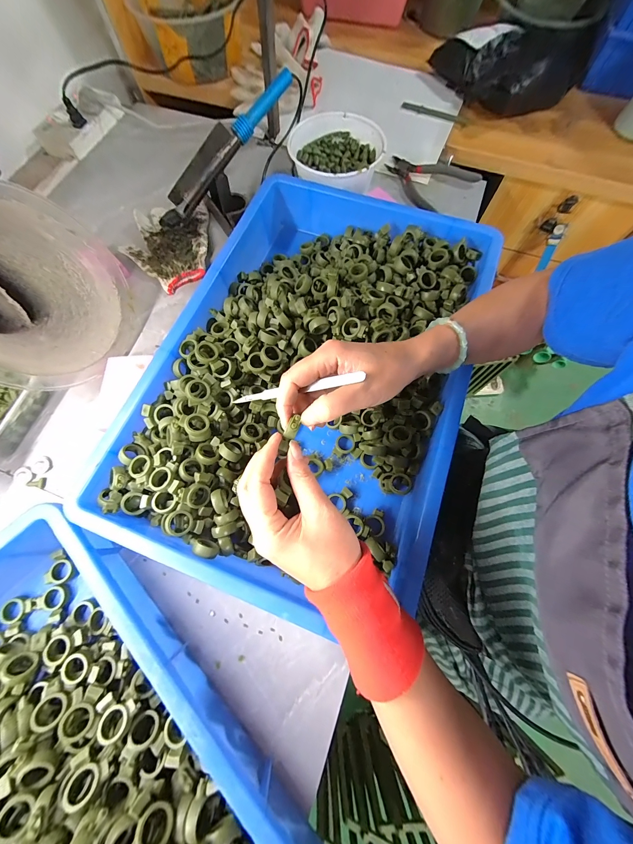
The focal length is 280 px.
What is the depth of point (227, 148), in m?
0.416
